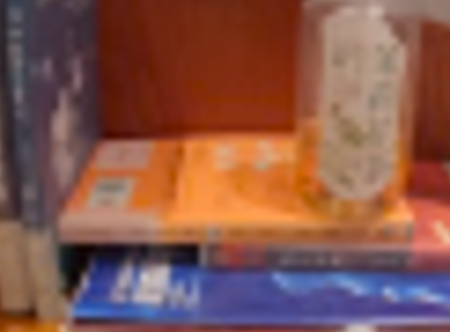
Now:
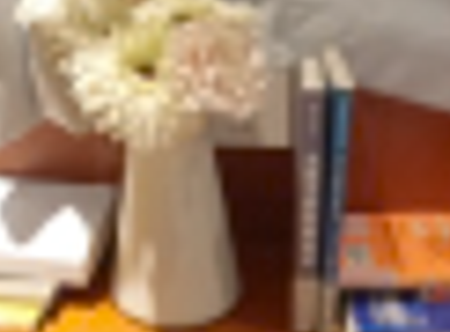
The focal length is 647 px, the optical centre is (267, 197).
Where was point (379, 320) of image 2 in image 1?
[119, 293]
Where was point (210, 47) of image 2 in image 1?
out of view
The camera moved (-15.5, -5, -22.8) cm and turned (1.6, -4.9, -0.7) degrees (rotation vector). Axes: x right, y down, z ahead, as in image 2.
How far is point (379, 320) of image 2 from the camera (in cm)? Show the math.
Same point in image 1: (119, 293)
Lens distortion: small
With the camera's turn undone = (119, 293) rotated by (-1.6, 4.9, 0.7) degrees = (174, 308)
Disparity in x = 174 - 379 = -205 px
Pixels from centre = 174 - 267 = -93 px
Depth = (focal length × move right - pixels from centre × move ahead) / disparity = (647 × (-15.5) - (-93) × (-22.8)) / (-205) = (-10028.5 - 2120.4) / (-205) = -12148.9 / (-205) = 59.3 cm
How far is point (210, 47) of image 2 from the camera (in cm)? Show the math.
Same point in image 1: out of view, so can't triangulate
Estimated depth ≈ 48.4 cm
